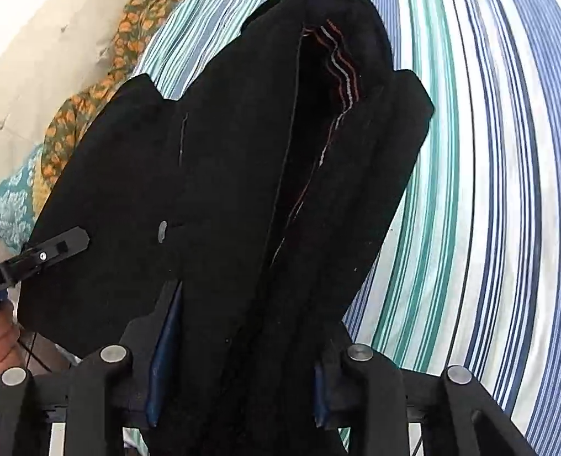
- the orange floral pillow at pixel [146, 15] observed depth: 94.0 cm
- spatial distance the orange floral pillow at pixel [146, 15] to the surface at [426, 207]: 113.5 cm
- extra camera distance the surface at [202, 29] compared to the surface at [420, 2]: 45.6 cm
